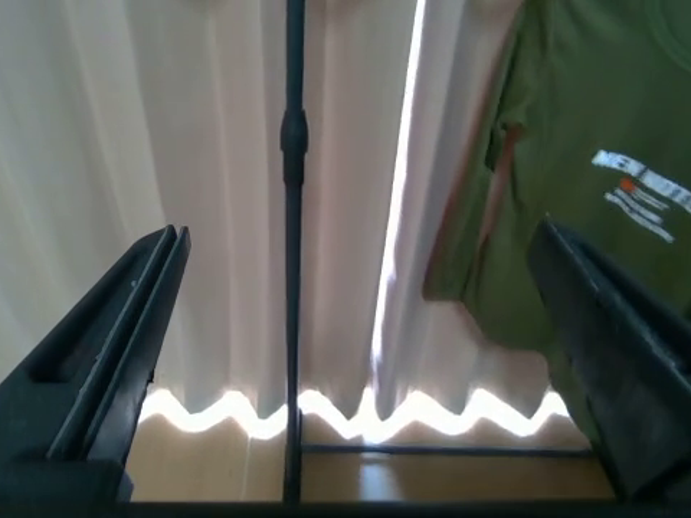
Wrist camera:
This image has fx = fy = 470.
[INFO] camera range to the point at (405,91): 66.6 cm
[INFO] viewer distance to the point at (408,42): 62.9 cm
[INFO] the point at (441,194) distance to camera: 78.7 cm
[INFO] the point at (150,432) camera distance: 109.2 cm
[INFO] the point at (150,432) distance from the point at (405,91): 95.0 cm
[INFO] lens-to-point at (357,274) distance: 88.5 cm
